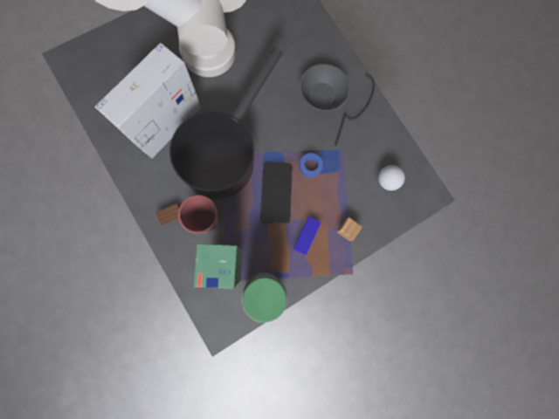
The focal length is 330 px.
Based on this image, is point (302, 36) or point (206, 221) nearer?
point (206, 221)

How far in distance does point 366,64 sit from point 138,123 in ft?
5.027

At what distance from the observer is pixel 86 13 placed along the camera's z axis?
175.1 cm

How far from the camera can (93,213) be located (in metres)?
1.597

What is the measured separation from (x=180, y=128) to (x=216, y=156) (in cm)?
10.9

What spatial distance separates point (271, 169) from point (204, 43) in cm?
29.6

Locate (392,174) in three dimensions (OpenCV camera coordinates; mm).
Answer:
(248, -78, 727)

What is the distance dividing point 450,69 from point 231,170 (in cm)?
165.1

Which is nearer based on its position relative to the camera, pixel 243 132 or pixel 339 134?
pixel 243 132

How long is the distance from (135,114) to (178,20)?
8.14 inches

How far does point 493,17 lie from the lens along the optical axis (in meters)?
1.898

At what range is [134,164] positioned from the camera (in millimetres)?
752

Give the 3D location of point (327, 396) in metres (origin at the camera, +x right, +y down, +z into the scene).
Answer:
(0.224, 0.867, 1.536)

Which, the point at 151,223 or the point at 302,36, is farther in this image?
the point at 302,36

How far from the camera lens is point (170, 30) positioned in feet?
2.646

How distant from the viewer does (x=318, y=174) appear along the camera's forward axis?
2.508ft

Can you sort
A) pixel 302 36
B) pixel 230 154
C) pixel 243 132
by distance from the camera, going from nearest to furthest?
pixel 243 132 < pixel 230 154 < pixel 302 36

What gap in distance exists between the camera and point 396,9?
186.7 centimetres

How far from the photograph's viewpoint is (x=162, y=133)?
713 mm

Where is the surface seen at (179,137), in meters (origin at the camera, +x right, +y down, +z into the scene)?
(-0.210, -0.151, 0.697)

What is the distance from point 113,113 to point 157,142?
15.1cm

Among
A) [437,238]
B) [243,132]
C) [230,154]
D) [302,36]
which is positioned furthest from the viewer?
[437,238]

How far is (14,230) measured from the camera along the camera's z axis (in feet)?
5.129
